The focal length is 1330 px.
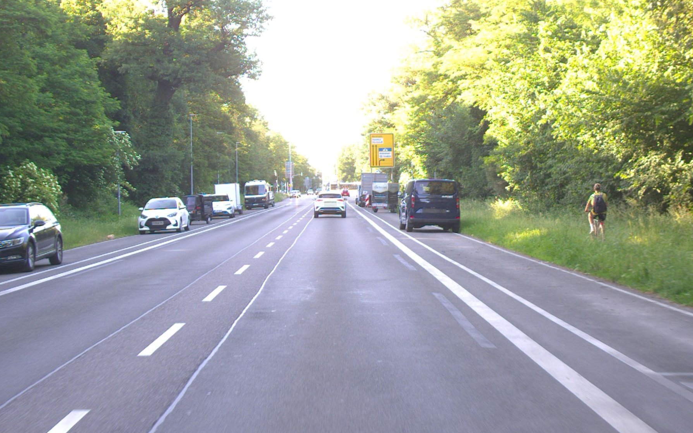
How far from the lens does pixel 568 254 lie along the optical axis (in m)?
30.1

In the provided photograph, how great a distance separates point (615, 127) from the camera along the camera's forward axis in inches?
1840

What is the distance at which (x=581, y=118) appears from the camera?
42.4 m

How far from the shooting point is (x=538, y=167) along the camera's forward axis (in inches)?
2514

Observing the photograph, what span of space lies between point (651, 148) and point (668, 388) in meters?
32.1

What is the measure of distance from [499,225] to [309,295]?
27144 mm

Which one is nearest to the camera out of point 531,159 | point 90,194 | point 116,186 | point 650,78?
point 650,78

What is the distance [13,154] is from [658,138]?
109ft

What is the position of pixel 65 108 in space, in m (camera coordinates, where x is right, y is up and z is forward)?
(-13.51, 5.14, 63.57)

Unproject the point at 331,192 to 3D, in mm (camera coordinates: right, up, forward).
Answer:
(-853, 1352, 74441)

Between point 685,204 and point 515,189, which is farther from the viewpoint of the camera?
point 515,189

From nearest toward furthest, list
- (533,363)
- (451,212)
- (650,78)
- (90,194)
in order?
1. (533,363)
2. (650,78)
3. (451,212)
4. (90,194)

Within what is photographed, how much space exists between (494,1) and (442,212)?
31372 millimetres

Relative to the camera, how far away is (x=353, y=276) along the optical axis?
2317 centimetres

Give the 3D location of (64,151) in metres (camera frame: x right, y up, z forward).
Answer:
(-13.83, 3.15, 64.86)

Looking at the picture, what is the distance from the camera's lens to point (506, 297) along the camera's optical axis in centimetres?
1900

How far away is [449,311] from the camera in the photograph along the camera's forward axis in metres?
16.5

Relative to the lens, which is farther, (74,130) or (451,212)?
(74,130)

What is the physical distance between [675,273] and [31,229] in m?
13.8

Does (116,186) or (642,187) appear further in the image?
(116,186)

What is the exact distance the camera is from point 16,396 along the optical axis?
9.93 m

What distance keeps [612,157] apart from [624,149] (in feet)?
6.04

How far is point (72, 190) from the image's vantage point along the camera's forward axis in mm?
61168
